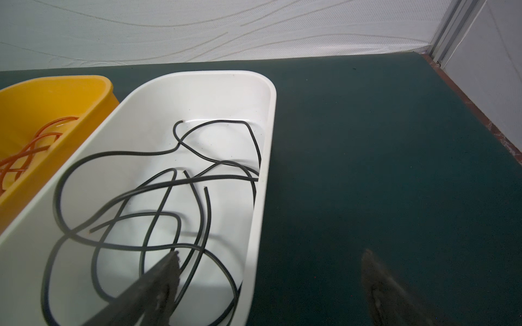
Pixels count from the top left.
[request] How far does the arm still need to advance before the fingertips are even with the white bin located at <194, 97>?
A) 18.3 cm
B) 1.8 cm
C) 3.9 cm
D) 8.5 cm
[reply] A
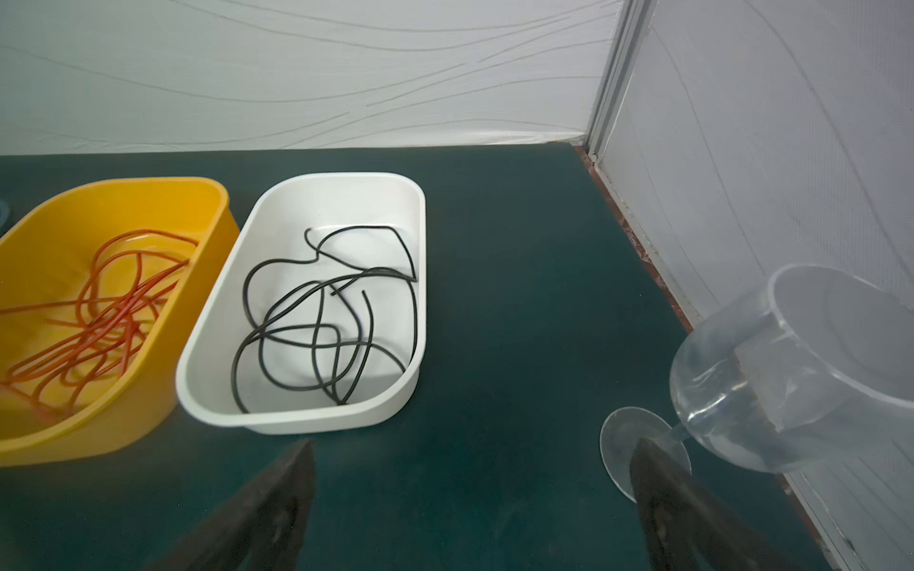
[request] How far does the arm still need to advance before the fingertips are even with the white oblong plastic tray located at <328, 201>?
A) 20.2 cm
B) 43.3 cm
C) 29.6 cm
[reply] C
